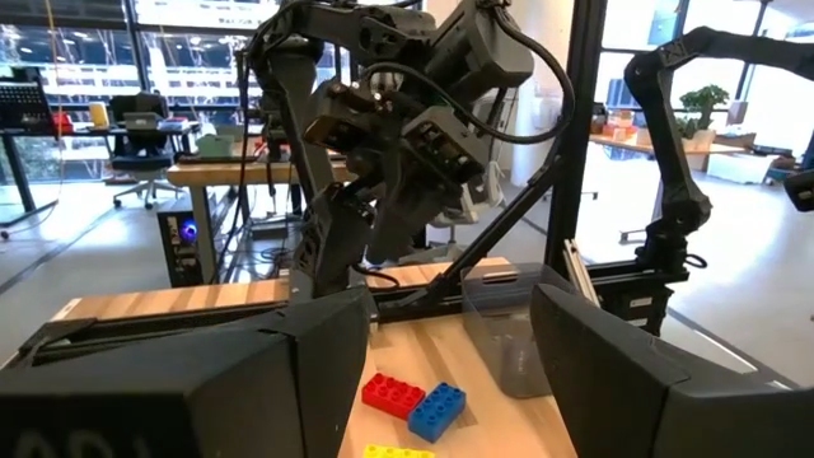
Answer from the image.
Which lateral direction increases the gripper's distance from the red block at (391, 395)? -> right
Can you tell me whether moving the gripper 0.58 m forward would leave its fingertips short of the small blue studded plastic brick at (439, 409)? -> Nope.
